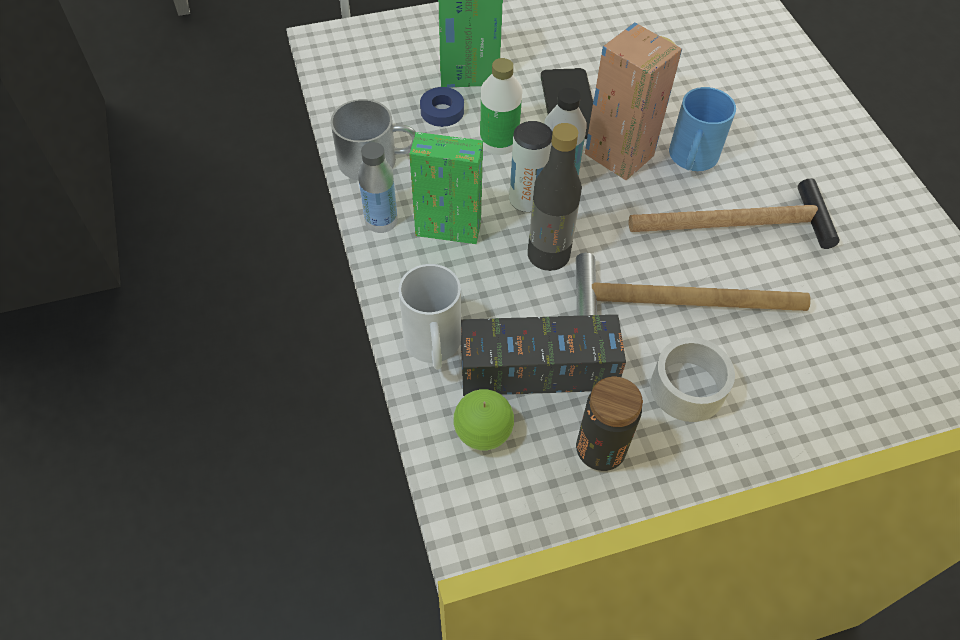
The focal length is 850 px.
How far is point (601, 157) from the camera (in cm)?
126.6
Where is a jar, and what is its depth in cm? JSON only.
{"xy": [609, 423], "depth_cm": 90.4}
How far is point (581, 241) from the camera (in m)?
1.196
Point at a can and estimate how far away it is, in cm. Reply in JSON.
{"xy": [528, 161], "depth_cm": 113.4}
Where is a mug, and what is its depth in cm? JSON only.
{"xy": [362, 127], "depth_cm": 127.6}
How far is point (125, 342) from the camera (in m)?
2.116
